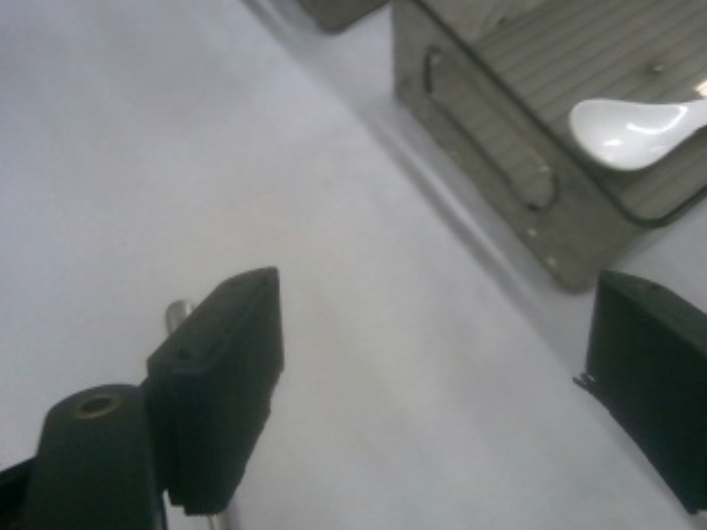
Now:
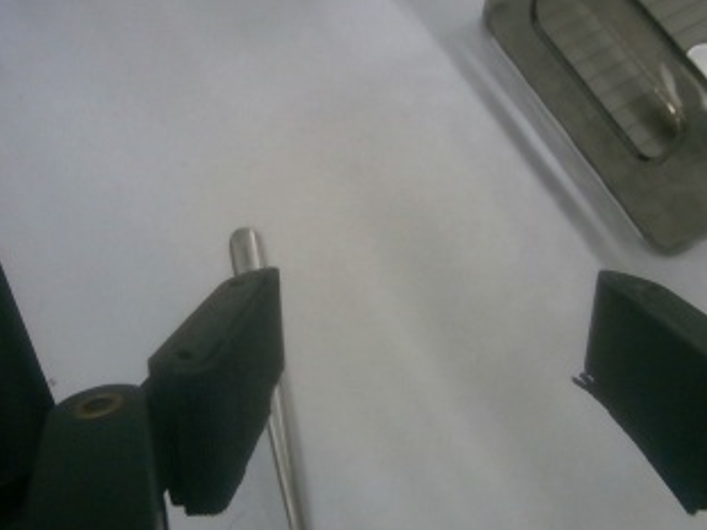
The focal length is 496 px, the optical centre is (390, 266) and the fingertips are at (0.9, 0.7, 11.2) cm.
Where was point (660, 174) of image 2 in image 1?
[551, 221]
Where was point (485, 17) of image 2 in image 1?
[396, 88]
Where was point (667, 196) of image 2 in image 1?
[561, 241]
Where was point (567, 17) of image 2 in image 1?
[457, 90]
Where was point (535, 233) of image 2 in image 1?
[451, 282]
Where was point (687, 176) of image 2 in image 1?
[573, 222]
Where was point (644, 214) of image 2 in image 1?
[548, 258]
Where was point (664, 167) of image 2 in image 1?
[553, 215]
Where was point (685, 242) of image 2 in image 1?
[586, 281]
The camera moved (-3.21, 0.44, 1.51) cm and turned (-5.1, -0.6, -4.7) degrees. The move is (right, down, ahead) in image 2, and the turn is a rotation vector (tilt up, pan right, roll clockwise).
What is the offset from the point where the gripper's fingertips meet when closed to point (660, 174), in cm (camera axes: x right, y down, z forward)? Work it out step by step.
Same point in image 1: (551, 221)
Lens distortion: small
Without the rotation = (551, 221) rotated by (5.1, 0.6, 4.7) degrees = (564, 190)
Disparity in x = 564 - 660 = -96 px
Pixels from centre = 564 - 390 = 174 px
Depth = (focal length * move right - pixels from centre * move ahead) / disparity = (496 * (-3.21) - 174 * 1.51) / (-96) = (-1592.16 - 262.74) / (-96) = -1854.9 / (-96) = 19.3 cm
Right of the camera = (x - centre x) * depth / focal length = (660 - 390) * 19.3 / 496 = 10.5 cm
Down from the camera = (y - centre y) * depth / focal length = (174 - 266) * 19.3 / 496 = -3.6 cm
Offset = (right, down, depth) - fingertips = (10.5, -3.6, 19.3) - (0.9, 0.7, 11.2) = (9.6, -4.3, 8.1) cm
Would closing now pinch that exact spot? no
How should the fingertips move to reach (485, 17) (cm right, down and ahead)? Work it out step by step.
Same point in image 1: (396, 88)
Lens distortion: small
Without the rotation = (396, 88) rotated by (5.1, 0.6, 4.7) degrees = (418, 38)
Disparity in x = 418 - 485 = -67 px
Pixels from centre = 418 - 390 = 28 px
Depth = (focal length * move right - pixels from centre * move ahead) / disparity = (496 * (-3.21) - 28 * 1.51) / (-67) = (-1592.16 - 42.28) / (-67) = -1634.44 / (-67) = 24.4 cm
Right of the camera = (x - centre x) * depth / focal length = (485 - 390) * 24.4 / 496 = 4.7 cm
Down from the camera = (y - centre y) * depth / focal length = (17 - 266) * 24.4 / 496 = -12.2 cm
Offset = (right, down, depth) - fingertips = (4.7, -12.2, 24.4) - (0.9, 0.7, 11.2) = (3.8, -12.9, 13.2) cm
Would closing now pinch that exact spot? no
